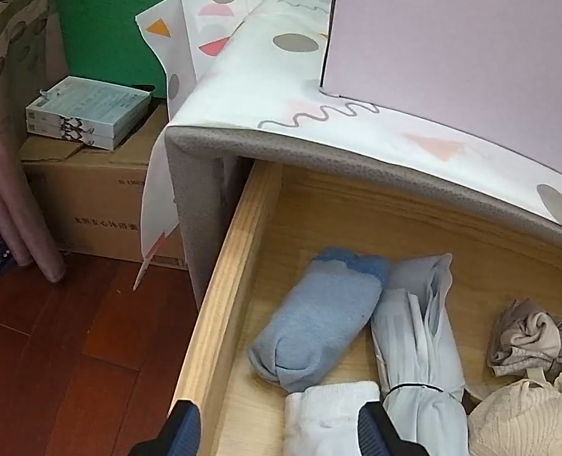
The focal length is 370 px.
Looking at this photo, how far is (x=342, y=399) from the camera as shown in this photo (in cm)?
18.3

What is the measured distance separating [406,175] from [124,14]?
1.825 ft

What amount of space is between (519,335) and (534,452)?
0.282 feet

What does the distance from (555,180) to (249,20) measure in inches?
9.76

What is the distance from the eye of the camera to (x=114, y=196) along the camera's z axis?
518 mm

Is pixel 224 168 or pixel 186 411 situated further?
pixel 224 168

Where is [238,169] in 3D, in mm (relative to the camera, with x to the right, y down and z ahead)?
(-27, -37, 233)

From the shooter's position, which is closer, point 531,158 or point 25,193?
point 531,158

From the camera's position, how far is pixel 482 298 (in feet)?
0.951

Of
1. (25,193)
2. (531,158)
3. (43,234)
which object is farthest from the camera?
(43,234)

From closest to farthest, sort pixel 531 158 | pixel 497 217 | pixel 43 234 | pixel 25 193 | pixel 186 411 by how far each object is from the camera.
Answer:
pixel 186 411 → pixel 497 217 → pixel 531 158 → pixel 25 193 → pixel 43 234

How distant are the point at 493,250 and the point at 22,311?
0.748 metres

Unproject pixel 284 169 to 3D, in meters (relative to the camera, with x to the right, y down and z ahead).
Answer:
(0.003, -0.051, 0.322)

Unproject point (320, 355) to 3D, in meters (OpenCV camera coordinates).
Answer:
(0.022, 0.071, 0.198)

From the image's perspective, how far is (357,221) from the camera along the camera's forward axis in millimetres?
326

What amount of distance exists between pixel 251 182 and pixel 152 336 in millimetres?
428

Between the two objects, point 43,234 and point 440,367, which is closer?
point 440,367

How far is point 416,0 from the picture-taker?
0.146 metres

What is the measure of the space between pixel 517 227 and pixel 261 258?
183 millimetres

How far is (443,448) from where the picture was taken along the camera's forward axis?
6.15 inches

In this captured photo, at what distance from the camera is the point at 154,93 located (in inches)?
23.53

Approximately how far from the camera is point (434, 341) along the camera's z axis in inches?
8.00

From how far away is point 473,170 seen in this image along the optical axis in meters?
0.169
